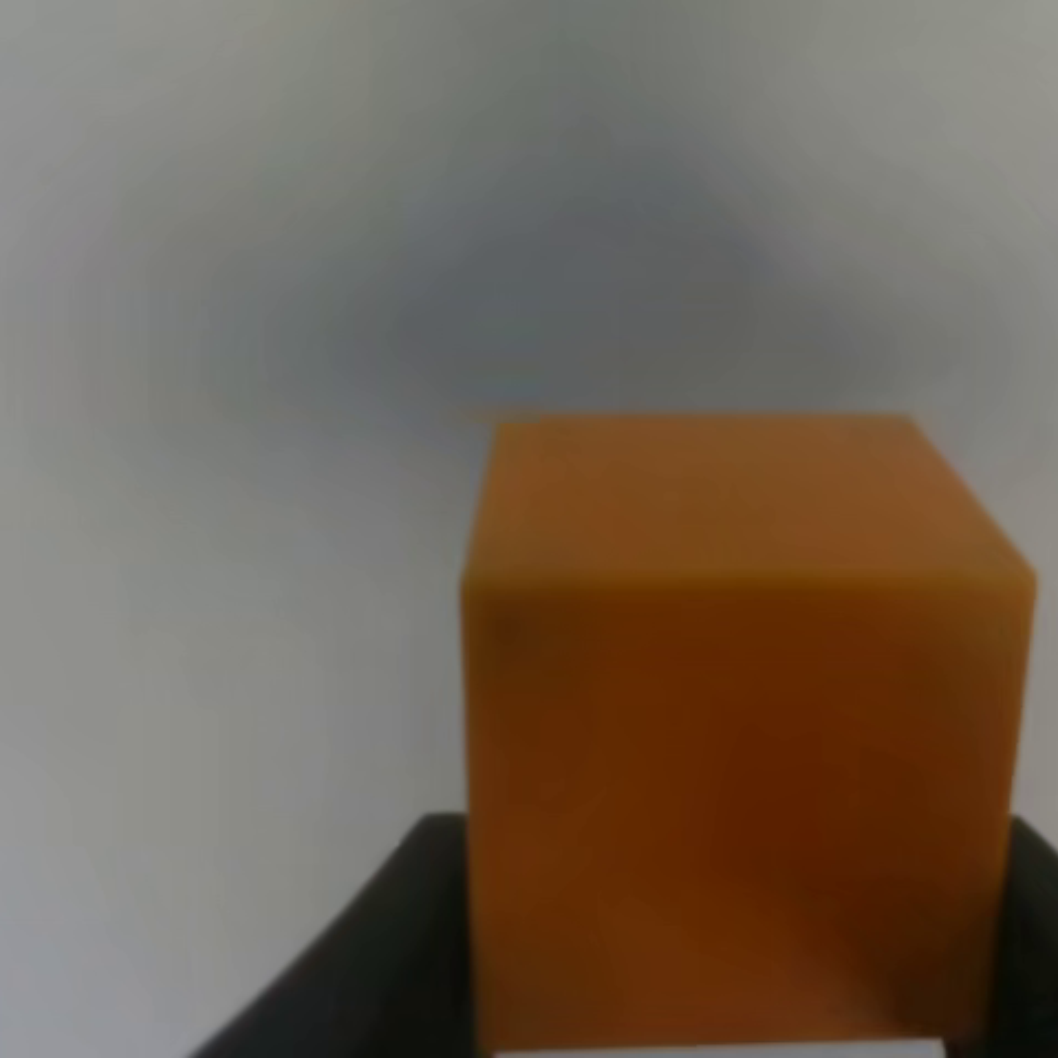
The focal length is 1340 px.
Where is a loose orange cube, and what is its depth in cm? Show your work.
Pixel: (737, 728)
Edge pixels: (467, 735), (1020, 726)
Size in the image = sqrt((1020 - 467)^2 + (735 - 726)^2) = 553 px
Real size ≈ 3.9 cm
Distance from the camera = focal length * real size / size in the image = 1340 * 3.9 / 553 = 9.5 cm
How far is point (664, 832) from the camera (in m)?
0.096
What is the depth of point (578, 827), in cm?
9.6
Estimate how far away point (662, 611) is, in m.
0.091
